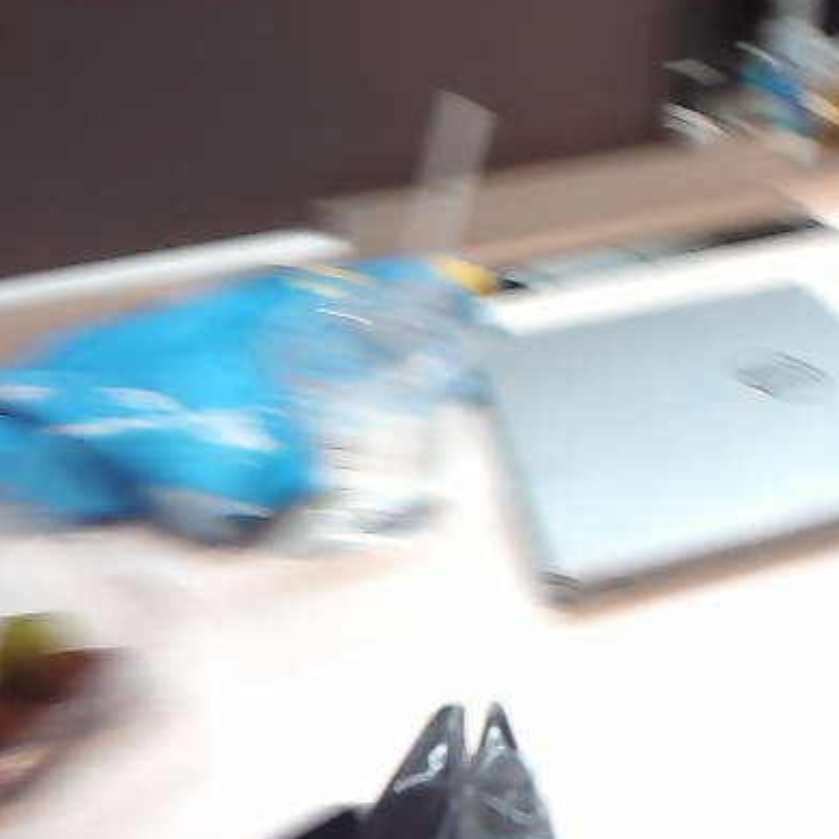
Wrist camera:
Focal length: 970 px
- What's the camera depth reading for the silver laptop located at column 693, row 431? A rough figure will do.
- I'd estimate 52 cm.
- The silver laptop located at column 693, row 431 is on the left or the right of the end effector?
- From what I can see, right.
